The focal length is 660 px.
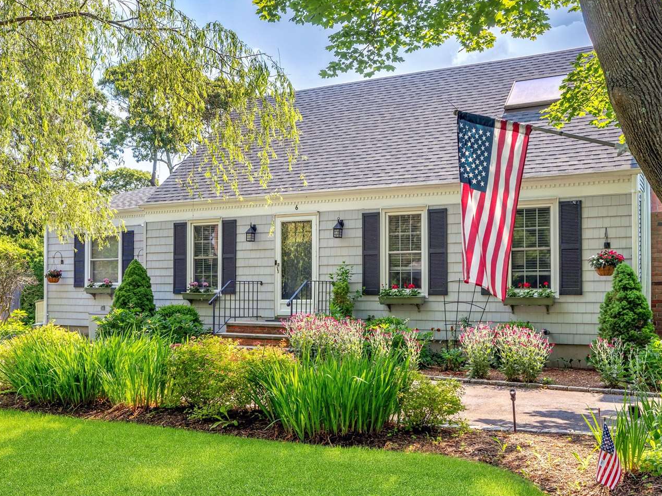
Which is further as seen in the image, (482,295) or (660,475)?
(482,295)

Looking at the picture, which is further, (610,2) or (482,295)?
(482,295)

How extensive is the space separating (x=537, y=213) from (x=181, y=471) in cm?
833

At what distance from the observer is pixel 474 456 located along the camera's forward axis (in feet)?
16.7

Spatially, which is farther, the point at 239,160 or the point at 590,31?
the point at 239,160

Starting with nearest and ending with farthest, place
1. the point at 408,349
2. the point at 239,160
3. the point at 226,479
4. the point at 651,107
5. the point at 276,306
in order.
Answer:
the point at 651,107 < the point at 226,479 < the point at 408,349 < the point at 239,160 < the point at 276,306

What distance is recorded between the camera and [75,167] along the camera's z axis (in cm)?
860

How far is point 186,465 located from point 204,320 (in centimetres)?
918

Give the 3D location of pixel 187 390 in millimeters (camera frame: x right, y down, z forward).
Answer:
(-1402, 1385, 6466)

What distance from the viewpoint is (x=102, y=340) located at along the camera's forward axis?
7.35 meters

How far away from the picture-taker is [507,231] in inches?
289

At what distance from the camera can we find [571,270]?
10.8 meters

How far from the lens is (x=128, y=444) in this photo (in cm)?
542

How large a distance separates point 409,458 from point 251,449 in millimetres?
1228

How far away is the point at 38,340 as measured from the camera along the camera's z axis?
7756 millimetres

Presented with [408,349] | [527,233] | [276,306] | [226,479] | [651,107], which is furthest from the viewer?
[276,306]

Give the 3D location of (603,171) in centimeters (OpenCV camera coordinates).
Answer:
(431, -122, 1051)

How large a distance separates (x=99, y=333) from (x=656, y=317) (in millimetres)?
9331

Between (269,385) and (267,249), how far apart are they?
7.79m

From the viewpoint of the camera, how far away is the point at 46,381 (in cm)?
692

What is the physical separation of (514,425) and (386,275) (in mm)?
6646

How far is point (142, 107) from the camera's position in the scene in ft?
24.3

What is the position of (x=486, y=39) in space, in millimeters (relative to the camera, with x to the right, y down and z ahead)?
(1820, -2438, 7647)
